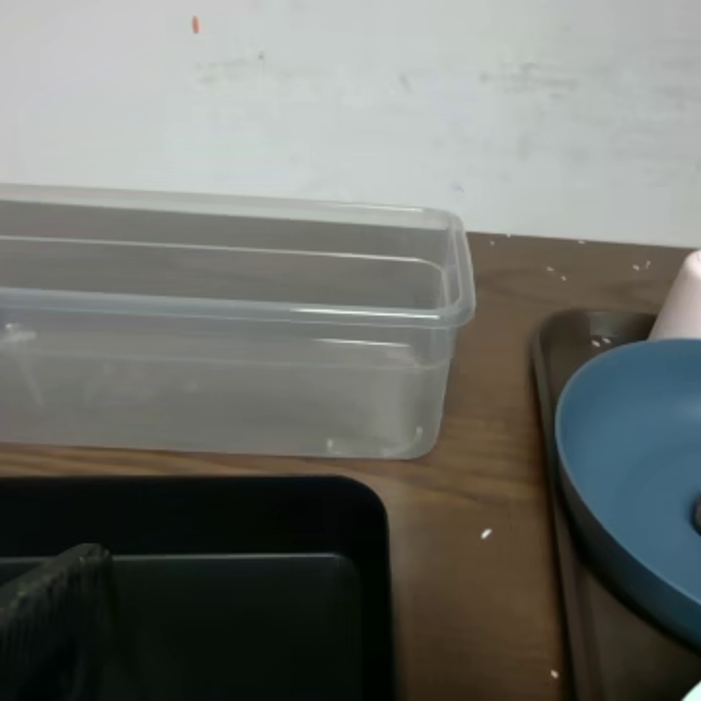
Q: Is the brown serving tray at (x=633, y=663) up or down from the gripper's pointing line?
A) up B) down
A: B
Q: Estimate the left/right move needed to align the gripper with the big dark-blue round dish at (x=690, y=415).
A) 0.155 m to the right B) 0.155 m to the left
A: A
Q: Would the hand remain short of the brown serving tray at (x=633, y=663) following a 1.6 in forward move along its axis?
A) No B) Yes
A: B
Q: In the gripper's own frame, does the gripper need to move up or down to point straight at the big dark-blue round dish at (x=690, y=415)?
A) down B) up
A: A
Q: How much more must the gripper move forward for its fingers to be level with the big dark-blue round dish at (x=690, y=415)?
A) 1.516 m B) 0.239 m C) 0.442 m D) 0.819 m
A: B
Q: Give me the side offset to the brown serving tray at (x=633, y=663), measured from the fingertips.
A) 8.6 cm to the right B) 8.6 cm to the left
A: A
